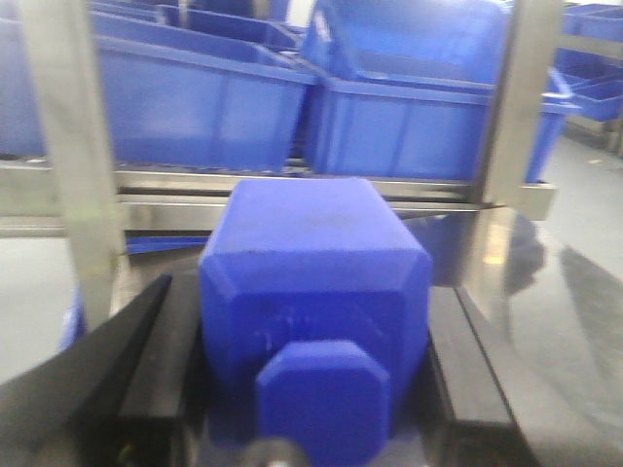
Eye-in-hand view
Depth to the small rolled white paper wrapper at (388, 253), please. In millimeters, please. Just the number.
Not in this picture
Point to any blue bins, then give the depth in millimeters.
(196, 107), 697 mm
